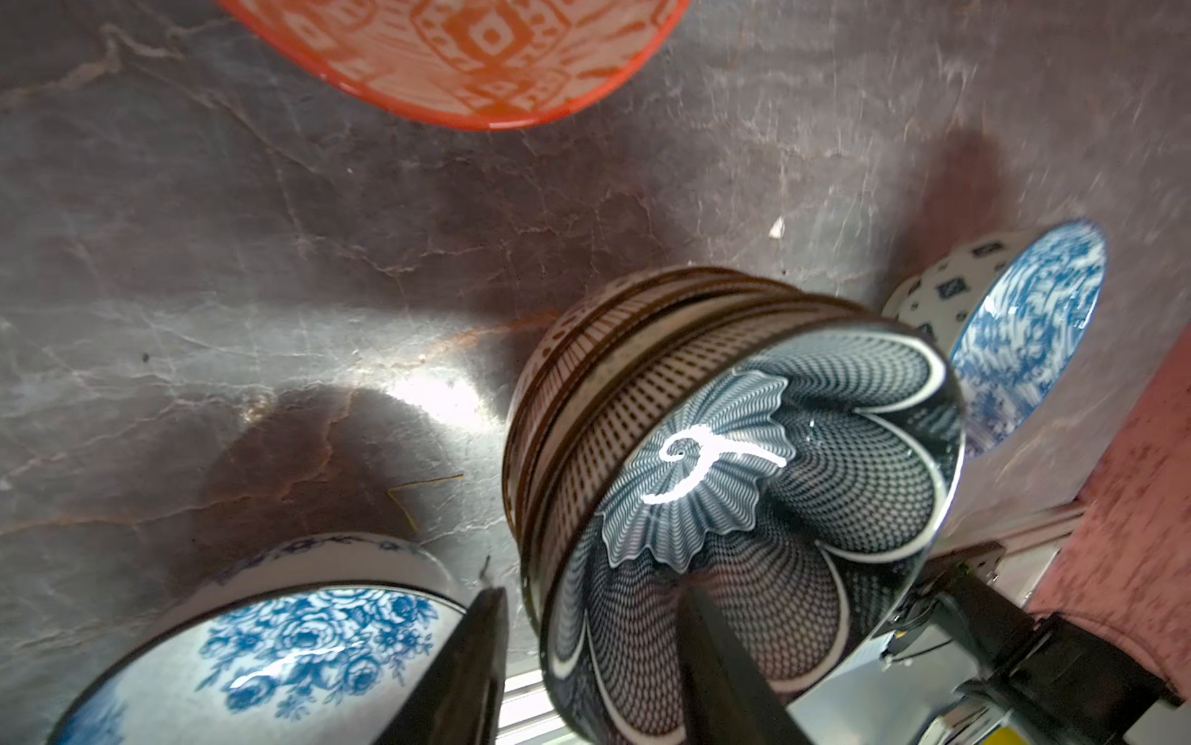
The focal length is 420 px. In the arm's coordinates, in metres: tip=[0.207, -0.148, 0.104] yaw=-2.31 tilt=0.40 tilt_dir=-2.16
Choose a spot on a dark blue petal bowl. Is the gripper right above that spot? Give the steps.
Dark blue petal bowl: at (741, 463)
Where the gripper would land: (504, 410)
Gap right in the image ~ 0.066 m
Gap up in the image ~ 0.002 m
Image right, in the arm's axes = (cos(yaw), sin(yaw)) = (cos(-2.31), sin(-2.31)) = (-0.674, -0.739)
Image up, in the arm's axes = (-sin(yaw), cos(yaw)) = (0.739, -0.674)
Move = gap right * image right + gap up * image up = 0.066 * (-0.674, -0.739) + 0.002 * (0.739, -0.674) = (-0.043, -0.050) m
Goal = tip + move = (0.207, -0.148) + (-0.043, -0.050) = (0.164, -0.198) m
Length of the move = sqrt((-0.043)**2 + (-0.050)**2) = 0.066 m
Lined up (within 0.02 m)? 0.066 >= 0.02, so no
